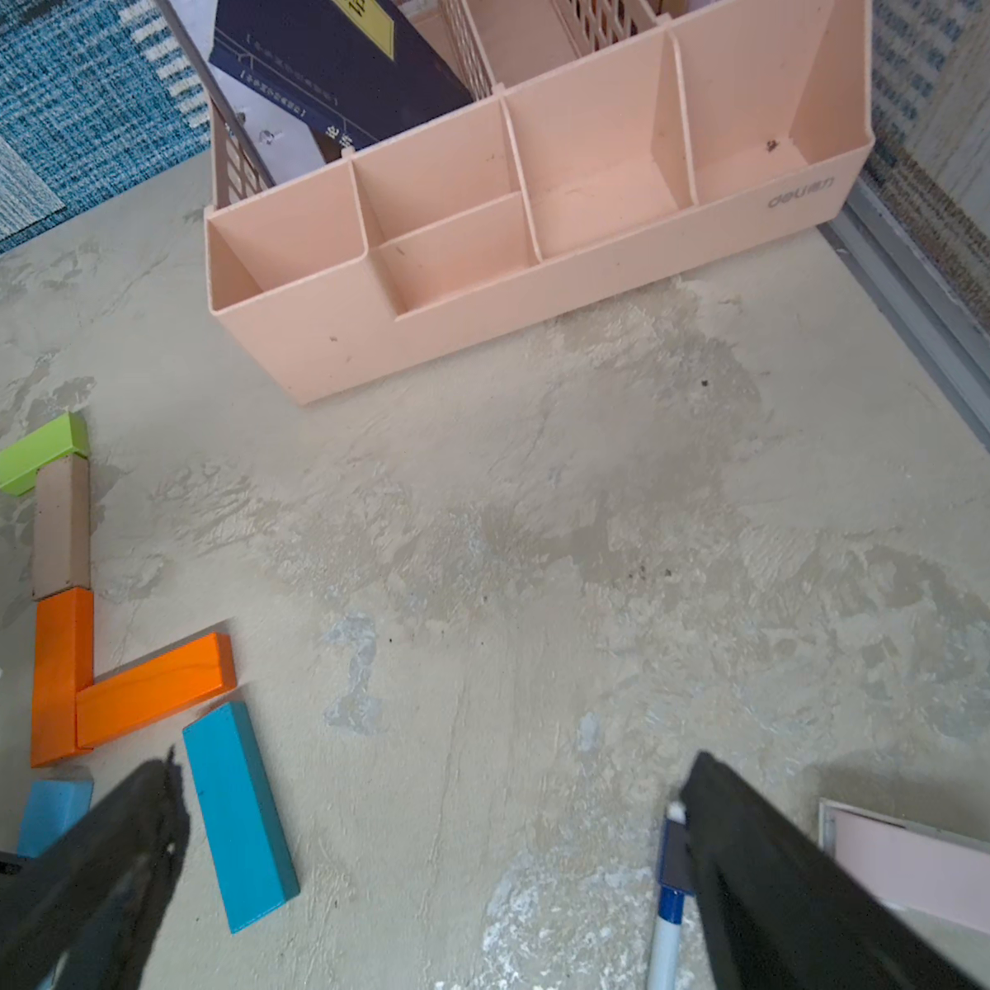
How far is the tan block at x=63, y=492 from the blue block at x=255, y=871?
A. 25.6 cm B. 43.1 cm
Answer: A. 25.6 cm
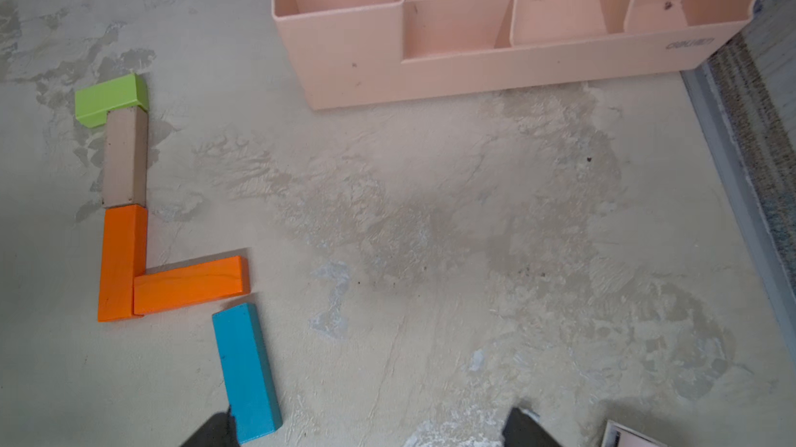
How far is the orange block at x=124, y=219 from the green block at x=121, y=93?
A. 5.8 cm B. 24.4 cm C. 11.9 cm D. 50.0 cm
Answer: C. 11.9 cm
